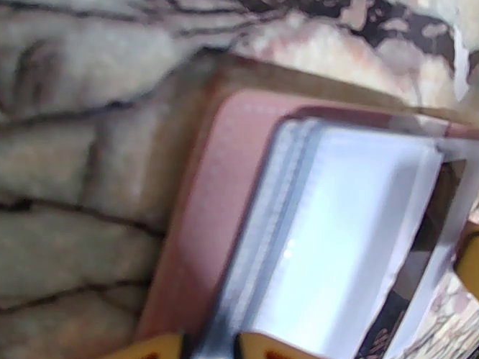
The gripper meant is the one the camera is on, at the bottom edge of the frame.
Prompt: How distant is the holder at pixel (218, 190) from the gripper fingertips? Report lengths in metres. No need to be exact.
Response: roughly 0.03 m

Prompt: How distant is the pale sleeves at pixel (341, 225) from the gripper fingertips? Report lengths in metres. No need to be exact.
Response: roughly 0.04 m

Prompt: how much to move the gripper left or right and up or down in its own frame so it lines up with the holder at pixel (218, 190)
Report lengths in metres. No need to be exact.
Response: right: 0.01 m, up: 0.03 m

